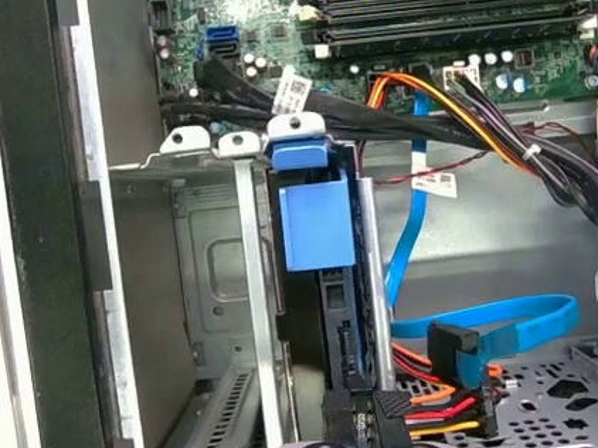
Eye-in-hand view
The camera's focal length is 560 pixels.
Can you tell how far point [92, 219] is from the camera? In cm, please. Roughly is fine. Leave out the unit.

16

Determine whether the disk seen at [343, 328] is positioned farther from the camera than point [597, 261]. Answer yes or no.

No

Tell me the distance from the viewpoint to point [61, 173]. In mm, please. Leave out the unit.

158

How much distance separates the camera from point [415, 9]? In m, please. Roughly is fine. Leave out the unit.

0.30

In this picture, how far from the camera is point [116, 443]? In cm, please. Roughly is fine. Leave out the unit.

17

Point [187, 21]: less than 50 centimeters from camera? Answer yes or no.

Yes

